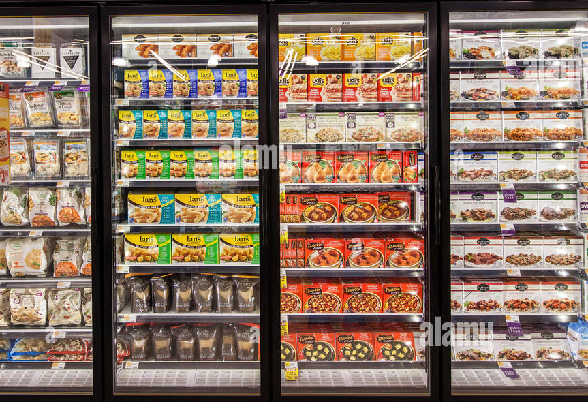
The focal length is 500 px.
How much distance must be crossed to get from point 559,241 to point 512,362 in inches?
33.8

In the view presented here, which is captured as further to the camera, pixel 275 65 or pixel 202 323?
pixel 202 323

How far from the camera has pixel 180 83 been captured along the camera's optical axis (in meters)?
3.26

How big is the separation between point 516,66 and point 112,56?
259 centimetres

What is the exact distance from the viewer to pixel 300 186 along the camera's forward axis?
11.1 ft

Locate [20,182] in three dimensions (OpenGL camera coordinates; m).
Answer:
(-1.76, 0.12, -3.06)

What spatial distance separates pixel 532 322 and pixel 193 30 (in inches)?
121

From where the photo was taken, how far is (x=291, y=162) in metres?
3.33

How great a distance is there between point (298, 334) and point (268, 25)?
1986mm

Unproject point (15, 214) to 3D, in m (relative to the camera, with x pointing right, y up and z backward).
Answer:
(-1.85, -0.09, -3.17)

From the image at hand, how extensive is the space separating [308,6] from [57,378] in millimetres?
2778

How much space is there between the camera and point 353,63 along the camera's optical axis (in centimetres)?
339

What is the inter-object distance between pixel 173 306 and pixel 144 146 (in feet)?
3.71

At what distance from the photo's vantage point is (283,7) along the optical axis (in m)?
2.89

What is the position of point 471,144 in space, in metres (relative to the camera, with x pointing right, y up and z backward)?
(1.16, 0.37, -3.38)

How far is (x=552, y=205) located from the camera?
3394mm

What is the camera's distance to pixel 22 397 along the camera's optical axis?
2868mm

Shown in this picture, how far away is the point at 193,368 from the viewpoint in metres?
3.27

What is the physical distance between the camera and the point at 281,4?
2.88 meters
